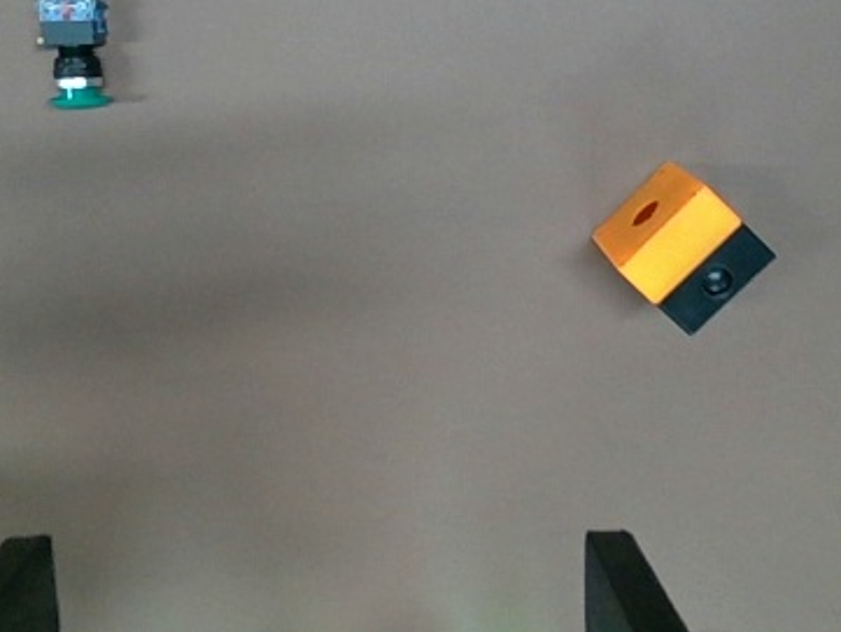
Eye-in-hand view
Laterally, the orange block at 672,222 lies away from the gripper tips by 18.6cm right.
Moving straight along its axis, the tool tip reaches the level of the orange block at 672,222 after 37.1cm.
